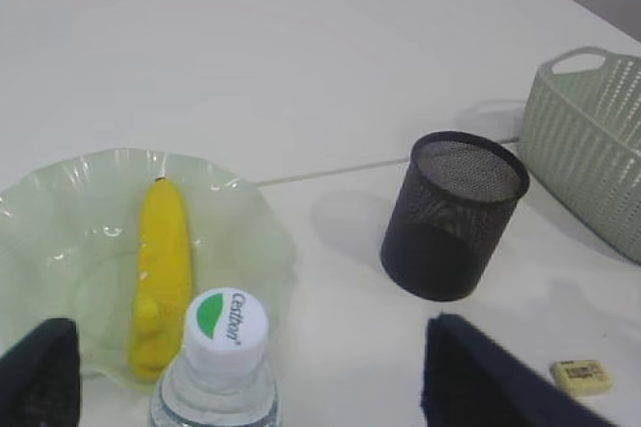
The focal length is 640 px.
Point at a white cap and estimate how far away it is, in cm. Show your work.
Pixel: (227, 324)
Endpoints: (220, 377), (231, 288)
Apparent span = √((231 - 220)² + (377 - 288)²) = 90 px
Actual span ≈ 3.3 cm
Depth = focal length × actual span / apparent span = 640 × 3.3 / 90 = 23.5 cm
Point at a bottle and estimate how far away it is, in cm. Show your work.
Pixel: (215, 417)
Endpoints: (150, 408), (277, 408)
Apparent span = 277 - 150 = 127 px
Actual span ≈ 5.4 cm
Depth = focal length × actual span / apparent span = 640 × 5.4 / 127 = 27.2 cm
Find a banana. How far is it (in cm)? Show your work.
Pixel: (165, 273)
Endpoints: (137, 277), (192, 283)
Apparent span = √((192 - 137)² + (283 - 277)²) = 55 px
Actual span ≈ 3.7 cm
Depth = focal length × actual span / apparent span = 640 × 3.7 / 55 = 43.1 cm
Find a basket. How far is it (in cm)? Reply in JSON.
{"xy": [590, 125], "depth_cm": 54.3}
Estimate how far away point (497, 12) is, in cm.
91.8
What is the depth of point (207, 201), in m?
0.500
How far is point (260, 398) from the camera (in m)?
0.264
